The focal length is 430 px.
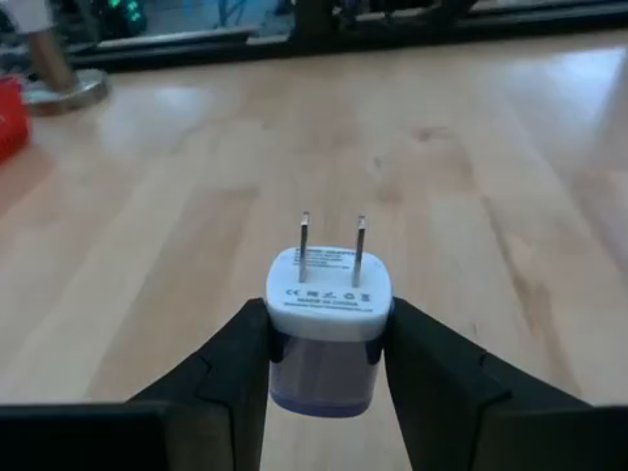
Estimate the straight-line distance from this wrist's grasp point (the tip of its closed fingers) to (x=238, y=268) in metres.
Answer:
0.124

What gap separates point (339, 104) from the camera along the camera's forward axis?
0.384 meters

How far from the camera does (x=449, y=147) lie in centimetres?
30.7

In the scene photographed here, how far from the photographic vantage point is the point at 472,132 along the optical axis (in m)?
0.321

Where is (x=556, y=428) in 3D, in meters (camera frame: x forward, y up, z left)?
(0.048, -0.021, -0.026)

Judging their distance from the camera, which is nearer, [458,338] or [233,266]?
[458,338]

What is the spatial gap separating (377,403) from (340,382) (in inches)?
2.84

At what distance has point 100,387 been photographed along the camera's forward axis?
0.569 ft

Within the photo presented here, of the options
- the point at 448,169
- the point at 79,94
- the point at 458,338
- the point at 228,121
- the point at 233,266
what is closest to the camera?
the point at 458,338

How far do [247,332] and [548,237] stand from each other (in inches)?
7.71

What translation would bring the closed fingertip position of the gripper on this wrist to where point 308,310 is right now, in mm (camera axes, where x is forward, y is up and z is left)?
(-22, 5, 3)

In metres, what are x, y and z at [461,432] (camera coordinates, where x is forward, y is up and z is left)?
(0.067, -0.031, -0.023)

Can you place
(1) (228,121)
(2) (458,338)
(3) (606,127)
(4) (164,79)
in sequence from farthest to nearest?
(4) (164,79) → (1) (228,121) → (3) (606,127) → (2) (458,338)

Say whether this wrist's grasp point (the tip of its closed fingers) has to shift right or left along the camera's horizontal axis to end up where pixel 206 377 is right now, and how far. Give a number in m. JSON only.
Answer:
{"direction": "left", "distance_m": 0.019}

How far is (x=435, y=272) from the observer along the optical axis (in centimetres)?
21.2

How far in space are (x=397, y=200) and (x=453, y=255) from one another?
5.7cm

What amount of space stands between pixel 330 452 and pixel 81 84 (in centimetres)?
47.6

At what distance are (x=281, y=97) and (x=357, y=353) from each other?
0.359m

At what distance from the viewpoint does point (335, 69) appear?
0.455m

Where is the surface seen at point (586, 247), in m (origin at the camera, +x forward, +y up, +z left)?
(0.218, -0.006, -0.134)

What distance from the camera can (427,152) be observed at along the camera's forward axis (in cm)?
30.4

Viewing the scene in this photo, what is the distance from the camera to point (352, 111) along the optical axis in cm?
36.9

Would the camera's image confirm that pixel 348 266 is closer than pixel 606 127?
Yes

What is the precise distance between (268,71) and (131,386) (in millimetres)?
391

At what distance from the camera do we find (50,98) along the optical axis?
430 millimetres

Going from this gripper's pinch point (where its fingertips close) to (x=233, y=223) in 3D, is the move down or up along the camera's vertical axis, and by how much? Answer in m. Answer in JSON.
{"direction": "up", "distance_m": 0.028}

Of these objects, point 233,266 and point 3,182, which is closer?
point 233,266
